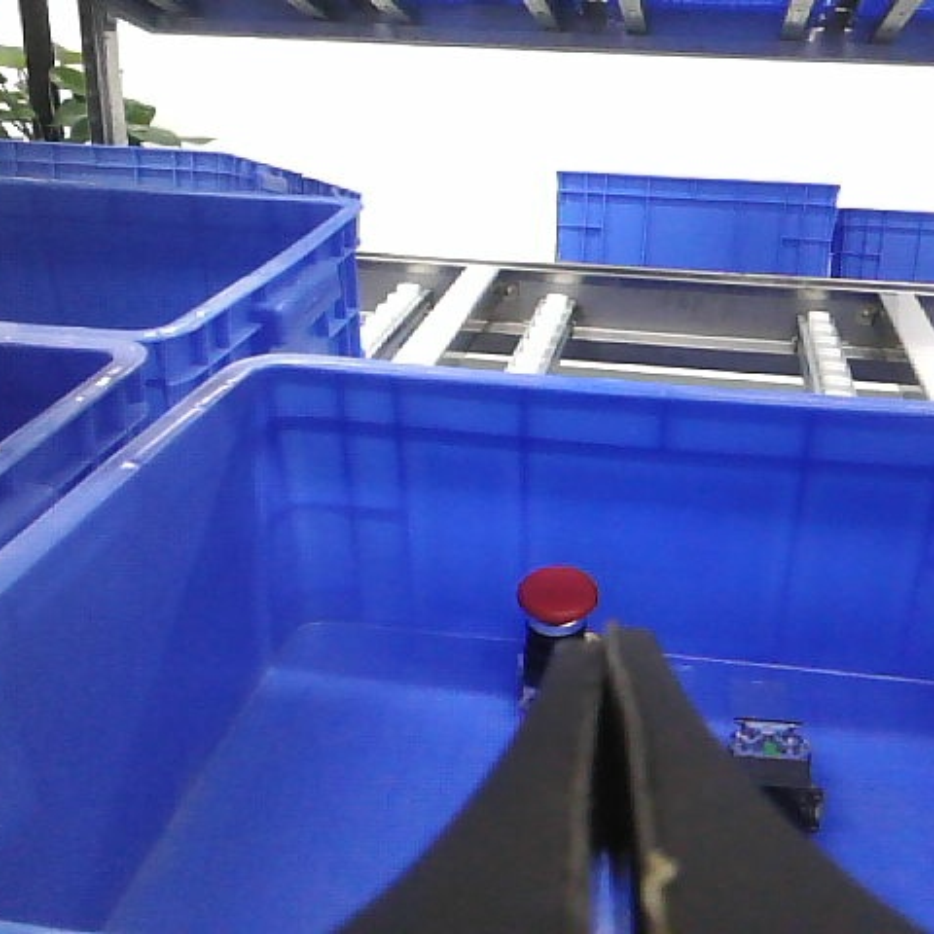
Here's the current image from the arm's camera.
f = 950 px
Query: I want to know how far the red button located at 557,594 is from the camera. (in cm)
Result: Looks like 44.1 centimeters.
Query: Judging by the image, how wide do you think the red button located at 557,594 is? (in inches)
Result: About 1.5 inches.
